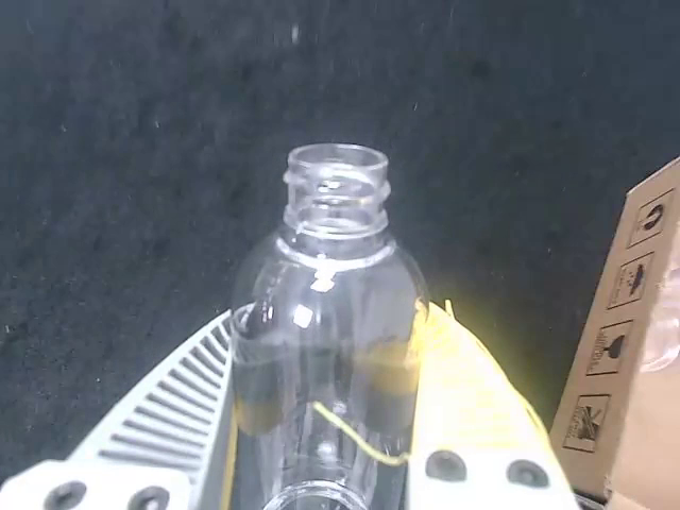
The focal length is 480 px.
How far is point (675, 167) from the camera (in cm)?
20.4
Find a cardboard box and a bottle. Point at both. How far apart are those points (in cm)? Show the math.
Cardboard box: at (614, 438), depth ≈ 17.1 cm
Bottle: at (329, 302), depth ≈ 9.7 cm
Gap in the image plane ≈ 11.6 cm
Depth gap = 17.1 - 9.7 = 7.4 cm
Distance = √(gap in the image plane² + depth gap²) = √(11.6² + 7.4²) = 13.8 cm
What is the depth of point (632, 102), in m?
0.256
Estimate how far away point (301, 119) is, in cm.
24.1
